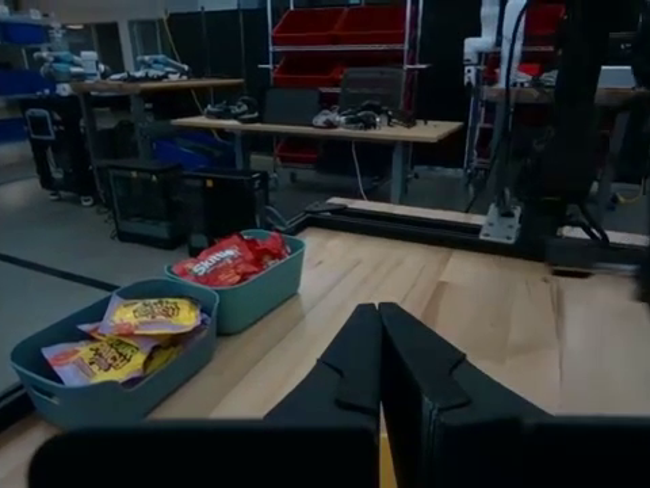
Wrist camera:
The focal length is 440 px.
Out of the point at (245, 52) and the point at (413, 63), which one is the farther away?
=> In terms of distance to the camera, between the point at (245, 52) and the point at (413, 63) the larger belongs to the point at (245, 52).
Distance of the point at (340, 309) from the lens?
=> The point at (340, 309) lies at roughly 499 millimeters from the camera.
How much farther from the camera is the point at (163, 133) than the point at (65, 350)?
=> Subtracting the depth of the point at (65, 350) from that of the point at (163, 133) gives 3097 millimeters.
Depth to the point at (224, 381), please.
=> The point at (224, 381) appears at a camera distance of 387 millimeters.
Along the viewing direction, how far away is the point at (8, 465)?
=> The distance from the camera to the point at (8, 465) is 305 millimeters.
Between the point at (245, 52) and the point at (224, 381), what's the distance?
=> The point at (245, 52) and the point at (224, 381) are 4476 millimeters apart.
